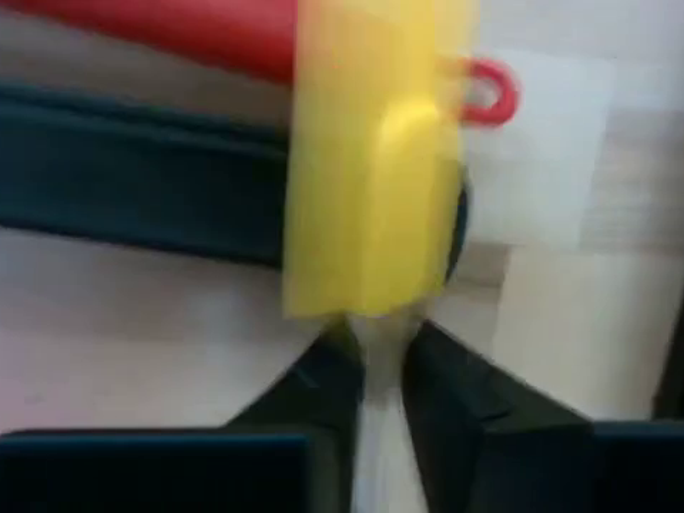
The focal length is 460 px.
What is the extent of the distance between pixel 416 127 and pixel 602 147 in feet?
0.182

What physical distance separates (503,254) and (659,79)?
5.3 cm

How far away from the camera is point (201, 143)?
0.292ft

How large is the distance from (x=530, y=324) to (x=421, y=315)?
0.038 m

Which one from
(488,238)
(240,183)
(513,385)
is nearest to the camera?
(513,385)

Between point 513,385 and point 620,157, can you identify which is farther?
point 620,157

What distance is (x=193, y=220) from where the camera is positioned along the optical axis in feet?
0.303

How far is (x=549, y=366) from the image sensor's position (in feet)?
0.395

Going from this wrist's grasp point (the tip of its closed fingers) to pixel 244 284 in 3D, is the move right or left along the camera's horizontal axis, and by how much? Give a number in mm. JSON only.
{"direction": "left", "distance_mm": 33}

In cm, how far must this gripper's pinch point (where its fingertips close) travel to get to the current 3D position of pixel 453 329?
1.9

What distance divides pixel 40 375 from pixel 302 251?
3.06 inches

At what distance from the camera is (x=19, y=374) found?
0.113 metres

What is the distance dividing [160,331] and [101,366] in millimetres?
18

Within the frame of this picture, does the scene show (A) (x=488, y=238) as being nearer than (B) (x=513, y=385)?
No

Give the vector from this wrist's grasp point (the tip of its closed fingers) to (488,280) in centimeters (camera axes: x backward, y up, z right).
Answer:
(-0.5, 1.2, 2.6)

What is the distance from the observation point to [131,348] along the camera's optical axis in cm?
11.3

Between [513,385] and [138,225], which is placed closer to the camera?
[513,385]

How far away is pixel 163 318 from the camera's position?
112mm

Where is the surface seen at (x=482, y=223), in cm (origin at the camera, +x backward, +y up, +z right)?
(-11.1, 0.8, 3.3)

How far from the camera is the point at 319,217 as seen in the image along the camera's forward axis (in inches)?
3.28

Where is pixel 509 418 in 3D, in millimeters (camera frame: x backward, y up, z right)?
(-60, -21, 22)

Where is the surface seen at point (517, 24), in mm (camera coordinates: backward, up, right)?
(-100, 51, 39)

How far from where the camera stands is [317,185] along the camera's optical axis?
0.083 meters

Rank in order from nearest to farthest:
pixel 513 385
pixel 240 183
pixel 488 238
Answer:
pixel 513 385
pixel 240 183
pixel 488 238

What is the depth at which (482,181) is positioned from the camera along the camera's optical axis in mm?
108

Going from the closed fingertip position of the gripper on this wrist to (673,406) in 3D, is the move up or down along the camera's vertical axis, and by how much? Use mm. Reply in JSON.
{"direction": "down", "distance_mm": 23}
